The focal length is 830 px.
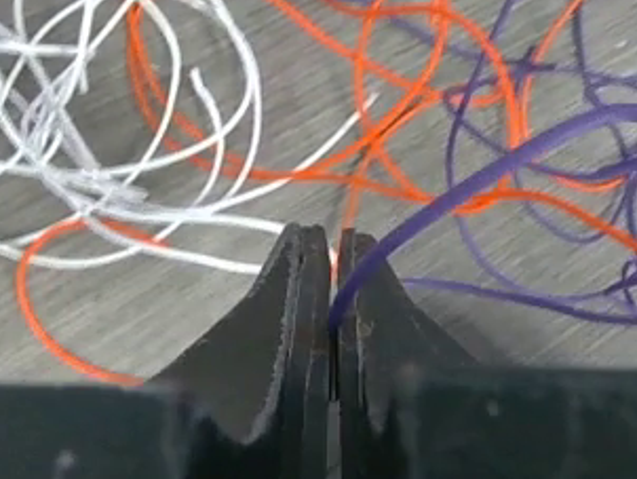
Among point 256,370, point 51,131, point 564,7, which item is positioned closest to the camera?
point 256,370

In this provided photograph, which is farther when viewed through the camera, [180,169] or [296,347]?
[180,169]

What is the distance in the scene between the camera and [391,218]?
0.28m

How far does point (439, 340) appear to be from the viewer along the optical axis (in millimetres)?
94

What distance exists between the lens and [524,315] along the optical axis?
0.31m

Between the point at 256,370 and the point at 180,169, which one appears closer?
the point at 256,370

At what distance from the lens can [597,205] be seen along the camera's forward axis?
31.2cm

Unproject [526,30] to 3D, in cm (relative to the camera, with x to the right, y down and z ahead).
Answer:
(7.5, -7.6, 29.1)

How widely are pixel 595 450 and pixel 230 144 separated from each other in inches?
9.35

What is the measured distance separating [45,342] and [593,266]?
19.7cm

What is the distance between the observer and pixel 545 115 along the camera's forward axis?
29.9cm

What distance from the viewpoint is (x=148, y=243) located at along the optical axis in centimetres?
26.1

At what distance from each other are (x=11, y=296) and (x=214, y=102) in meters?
0.08

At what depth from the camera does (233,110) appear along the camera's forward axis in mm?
263

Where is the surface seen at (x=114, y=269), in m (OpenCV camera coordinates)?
(-0.062, 0.009, 0.259)

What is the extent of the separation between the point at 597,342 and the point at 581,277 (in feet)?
0.09

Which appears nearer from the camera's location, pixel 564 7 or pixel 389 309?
pixel 389 309

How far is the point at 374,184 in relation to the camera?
282mm

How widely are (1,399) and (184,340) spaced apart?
0.24 m

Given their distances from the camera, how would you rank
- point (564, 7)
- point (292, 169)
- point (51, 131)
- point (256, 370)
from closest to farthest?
point (256, 370) < point (51, 131) < point (292, 169) < point (564, 7)

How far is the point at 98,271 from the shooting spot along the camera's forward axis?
10.14 inches

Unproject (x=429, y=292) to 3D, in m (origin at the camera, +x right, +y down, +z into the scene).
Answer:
(0.038, 0.017, 0.286)

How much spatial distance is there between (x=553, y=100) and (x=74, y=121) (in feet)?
0.55
